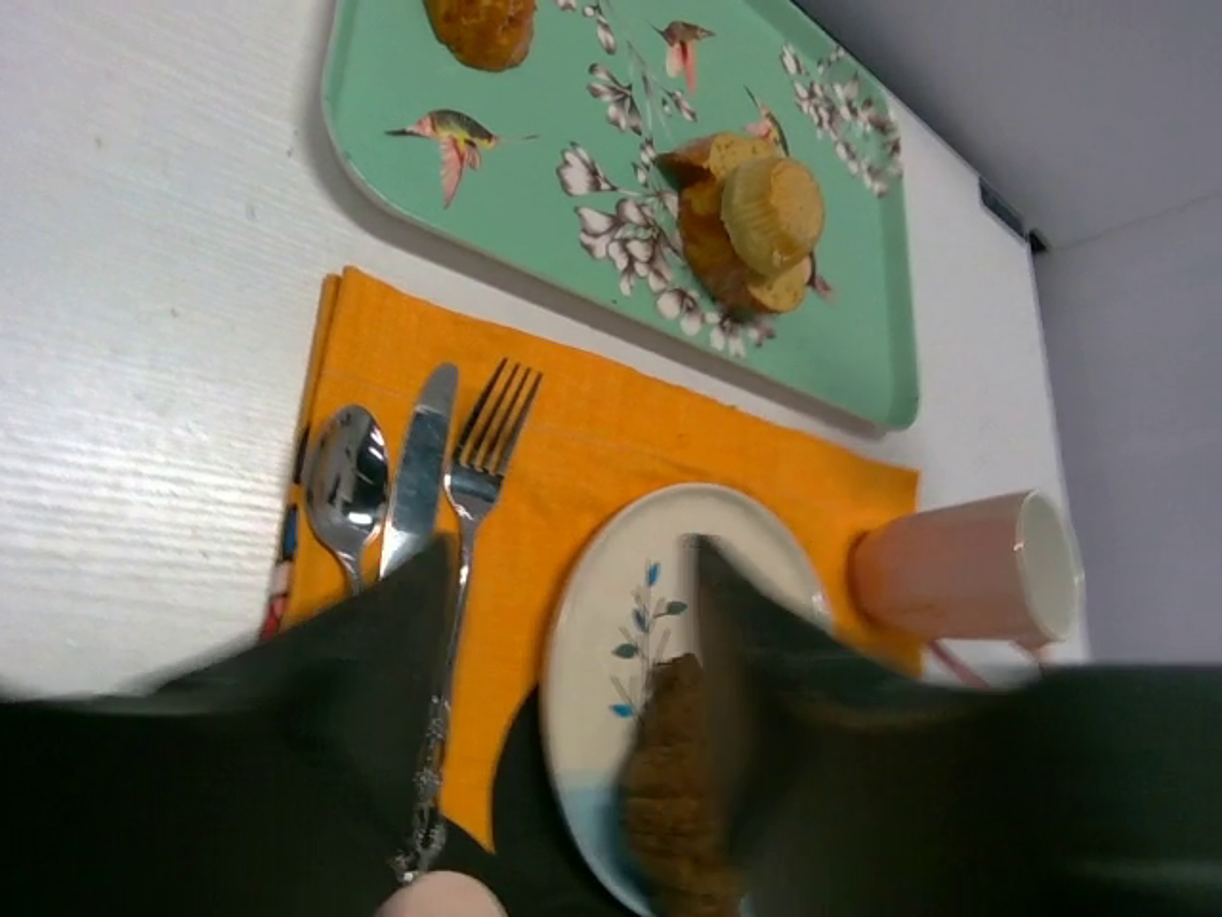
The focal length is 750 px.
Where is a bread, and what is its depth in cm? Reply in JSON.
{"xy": [485, 33], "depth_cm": 35.0}
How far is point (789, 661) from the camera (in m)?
0.082
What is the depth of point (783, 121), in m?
0.537
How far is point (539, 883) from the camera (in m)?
0.302
